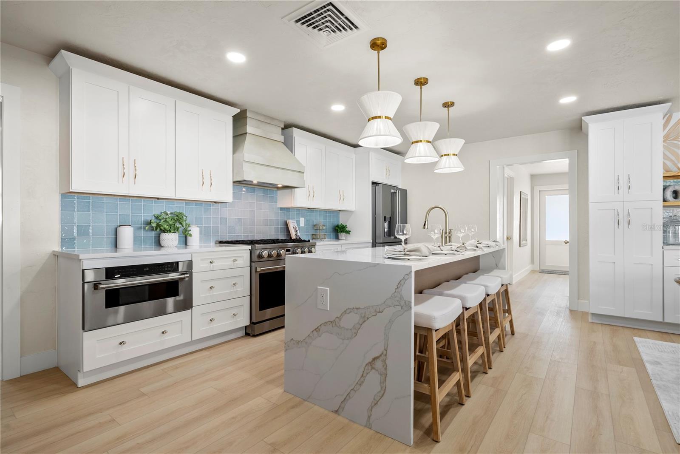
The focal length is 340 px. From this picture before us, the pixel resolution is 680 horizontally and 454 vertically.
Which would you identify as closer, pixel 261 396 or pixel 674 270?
pixel 261 396

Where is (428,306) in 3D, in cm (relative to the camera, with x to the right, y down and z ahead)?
(50, 45, 190)

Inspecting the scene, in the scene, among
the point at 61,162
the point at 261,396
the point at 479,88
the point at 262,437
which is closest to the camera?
the point at 262,437

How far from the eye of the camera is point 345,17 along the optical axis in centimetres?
210

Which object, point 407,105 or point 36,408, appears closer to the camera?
point 36,408

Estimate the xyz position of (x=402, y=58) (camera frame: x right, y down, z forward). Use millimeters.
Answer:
(488, -1308, 2627)

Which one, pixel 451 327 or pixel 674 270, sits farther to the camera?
pixel 674 270

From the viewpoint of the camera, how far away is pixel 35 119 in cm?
257

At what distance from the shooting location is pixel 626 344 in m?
3.16

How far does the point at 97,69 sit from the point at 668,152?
18.5 feet

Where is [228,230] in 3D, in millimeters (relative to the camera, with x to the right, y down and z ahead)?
(-1295, 37, 3904)

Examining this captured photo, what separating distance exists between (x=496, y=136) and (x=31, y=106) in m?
5.21

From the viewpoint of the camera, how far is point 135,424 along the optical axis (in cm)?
189

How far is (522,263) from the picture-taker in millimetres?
7426

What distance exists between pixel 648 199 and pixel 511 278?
5.82ft

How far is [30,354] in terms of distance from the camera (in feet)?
8.36

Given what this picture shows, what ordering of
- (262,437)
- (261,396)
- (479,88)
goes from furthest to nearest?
1. (479,88)
2. (261,396)
3. (262,437)

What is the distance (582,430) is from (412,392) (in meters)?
1.01

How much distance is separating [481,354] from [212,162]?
3031mm

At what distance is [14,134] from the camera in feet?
8.10

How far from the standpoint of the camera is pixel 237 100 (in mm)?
3520

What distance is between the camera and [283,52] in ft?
8.38

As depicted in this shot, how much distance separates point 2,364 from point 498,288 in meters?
3.83
